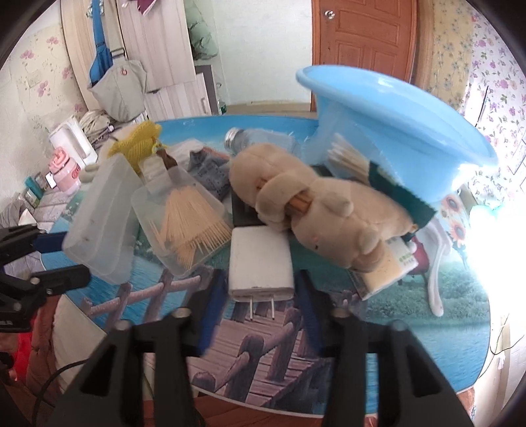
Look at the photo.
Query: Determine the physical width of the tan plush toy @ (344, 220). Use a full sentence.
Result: The width across the tan plush toy @ (344, 220) works out to 3.8 centimetres.
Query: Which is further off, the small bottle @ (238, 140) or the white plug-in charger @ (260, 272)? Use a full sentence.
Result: As for the small bottle @ (238, 140) and the white plug-in charger @ (260, 272), the farther away is the small bottle.
